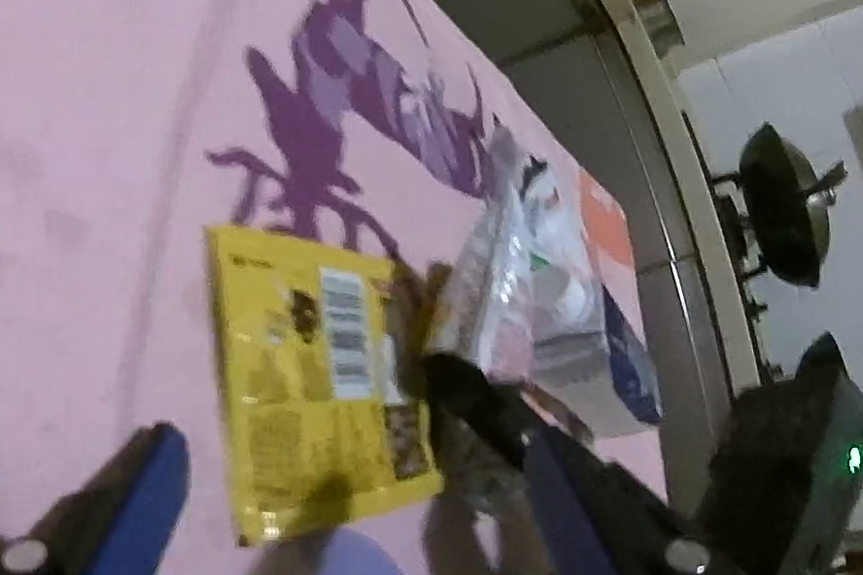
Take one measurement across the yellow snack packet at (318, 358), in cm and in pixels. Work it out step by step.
Physical span ≈ 8.0 cm
Edge pixels: (304, 239), (339, 524)
Span in the image = √((339 − 304)² + (524 − 239)²) = 287 px
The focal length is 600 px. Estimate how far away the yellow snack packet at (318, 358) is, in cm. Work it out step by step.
Distance from the camera = focal length × physical span / span in the image = 600 × 8.0 / 287 = 16.7 cm
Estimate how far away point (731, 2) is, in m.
1.019
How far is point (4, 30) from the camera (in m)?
0.109
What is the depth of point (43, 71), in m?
0.116
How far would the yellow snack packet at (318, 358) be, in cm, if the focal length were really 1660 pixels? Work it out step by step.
Distance from the camera = focal length × physical span / span in the image = 1660 × 8.0 / 287 = 46.3 cm
